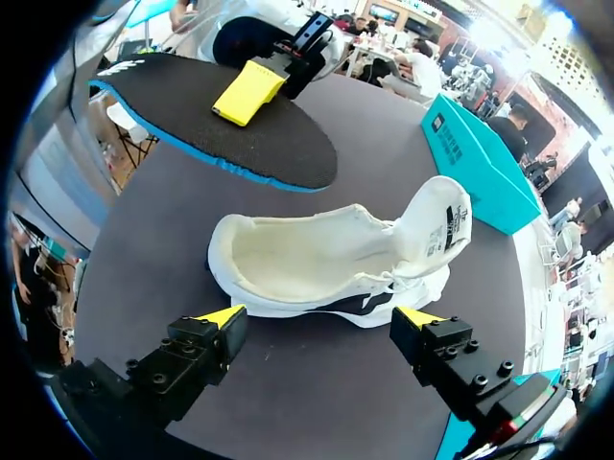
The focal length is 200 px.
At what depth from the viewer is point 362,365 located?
207 millimetres

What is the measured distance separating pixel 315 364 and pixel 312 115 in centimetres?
48.2

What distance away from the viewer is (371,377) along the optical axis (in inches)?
7.91

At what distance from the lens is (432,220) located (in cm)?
13.7

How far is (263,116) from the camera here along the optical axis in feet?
0.321

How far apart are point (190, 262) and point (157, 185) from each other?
6.52 inches

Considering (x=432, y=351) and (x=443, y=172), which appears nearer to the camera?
(x=432, y=351)

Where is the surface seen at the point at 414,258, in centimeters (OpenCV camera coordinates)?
(7.4, 1.8, 14.6)

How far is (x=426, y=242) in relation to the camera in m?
0.140

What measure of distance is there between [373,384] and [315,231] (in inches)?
8.07

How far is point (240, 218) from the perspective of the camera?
140 mm

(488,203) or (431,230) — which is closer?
(431,230)

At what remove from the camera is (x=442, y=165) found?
40.6 cm

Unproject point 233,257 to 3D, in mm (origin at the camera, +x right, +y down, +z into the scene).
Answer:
(-63, 16, 136)

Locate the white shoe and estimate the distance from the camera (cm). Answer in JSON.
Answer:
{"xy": [317, 259], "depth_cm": 18.0}

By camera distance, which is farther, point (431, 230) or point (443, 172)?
point (443, 172)

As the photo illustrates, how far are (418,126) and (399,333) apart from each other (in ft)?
2.168

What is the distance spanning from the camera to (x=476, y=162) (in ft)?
0.957
